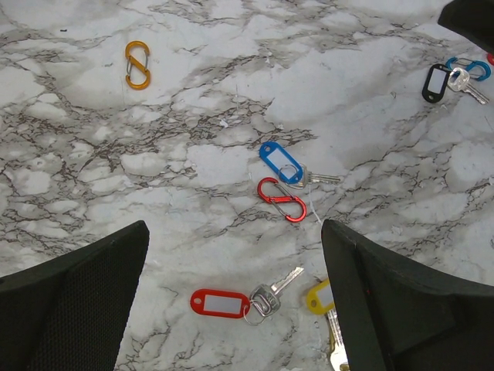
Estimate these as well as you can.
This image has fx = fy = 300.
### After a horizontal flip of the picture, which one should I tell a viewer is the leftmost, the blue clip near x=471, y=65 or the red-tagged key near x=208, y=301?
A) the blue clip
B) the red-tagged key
A

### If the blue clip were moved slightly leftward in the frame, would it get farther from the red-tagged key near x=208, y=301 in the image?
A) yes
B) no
B

